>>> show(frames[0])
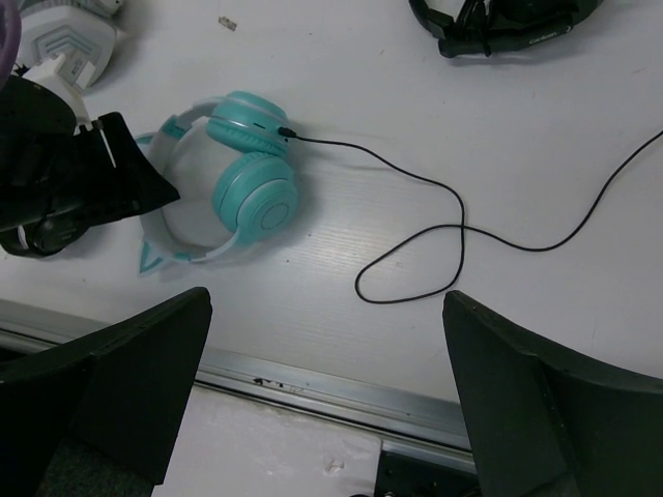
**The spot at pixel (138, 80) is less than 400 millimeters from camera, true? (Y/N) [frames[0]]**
N

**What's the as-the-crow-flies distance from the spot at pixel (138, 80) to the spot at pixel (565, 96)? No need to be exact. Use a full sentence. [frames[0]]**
The spot at pixel (138, 80) and the spot at pixel (565, 96) are 498 millimeters apart.

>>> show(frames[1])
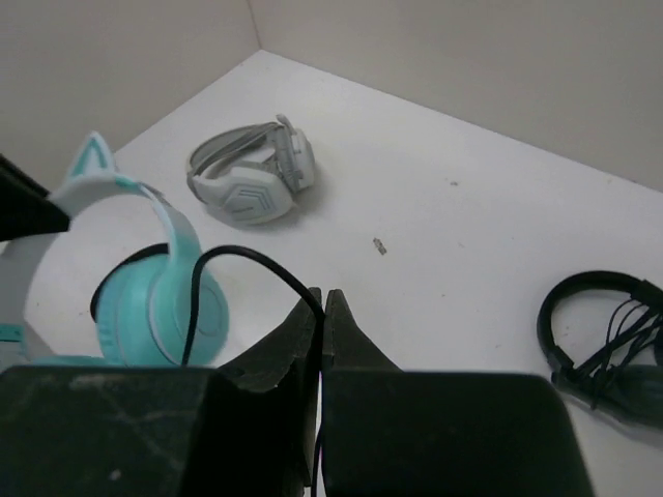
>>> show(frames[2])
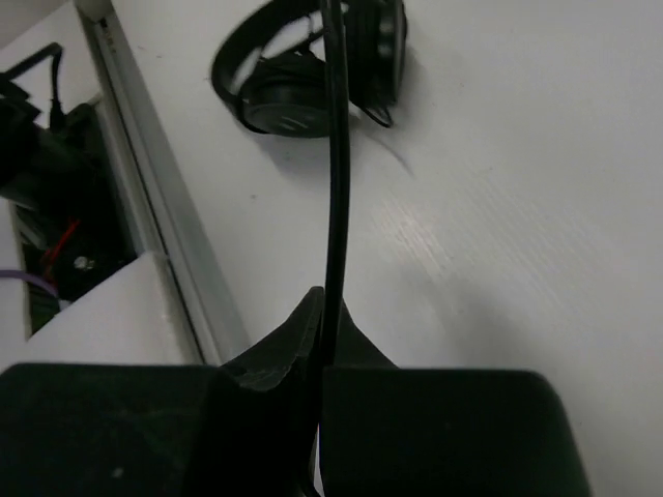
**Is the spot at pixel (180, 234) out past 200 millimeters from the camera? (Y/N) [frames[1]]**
Y

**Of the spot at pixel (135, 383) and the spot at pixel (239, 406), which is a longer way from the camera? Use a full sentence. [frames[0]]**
Between the spot at pixel (135, 383) and the spot at pixel (239, 406), the greater distance from the camera belongs to the spot at pixel (239, 406).

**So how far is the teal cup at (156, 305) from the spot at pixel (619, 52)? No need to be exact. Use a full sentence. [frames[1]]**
The distance of the teal cup at (156, 305) from the spot at pixel (619, 52) is about 595 millimeters.

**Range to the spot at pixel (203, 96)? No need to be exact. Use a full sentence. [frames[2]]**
The spot at pixel (203, 96) appears at a camera distance of 358 millimeters.

